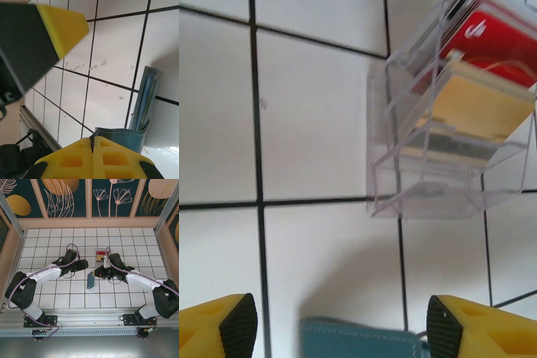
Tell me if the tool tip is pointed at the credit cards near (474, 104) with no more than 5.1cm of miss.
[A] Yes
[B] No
[B]
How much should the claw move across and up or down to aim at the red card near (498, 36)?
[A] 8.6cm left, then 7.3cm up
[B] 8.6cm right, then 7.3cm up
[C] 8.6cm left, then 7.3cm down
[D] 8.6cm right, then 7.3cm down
[B]
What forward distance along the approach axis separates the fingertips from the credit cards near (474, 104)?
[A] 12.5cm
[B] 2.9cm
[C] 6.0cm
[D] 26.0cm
[A]
